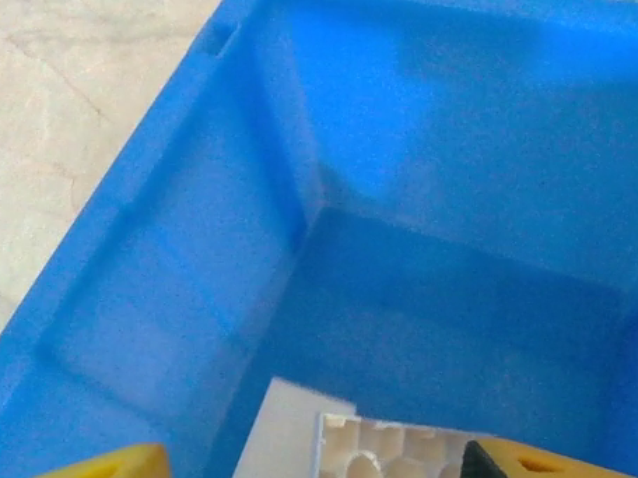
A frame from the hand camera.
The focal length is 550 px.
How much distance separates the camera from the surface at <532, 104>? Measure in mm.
156 mm
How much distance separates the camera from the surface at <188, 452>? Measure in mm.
196 mm
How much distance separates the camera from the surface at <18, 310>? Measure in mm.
115 mm
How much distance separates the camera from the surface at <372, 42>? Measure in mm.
162 mm
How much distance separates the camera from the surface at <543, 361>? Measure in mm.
204 mm
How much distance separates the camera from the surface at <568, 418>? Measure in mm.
193 mm
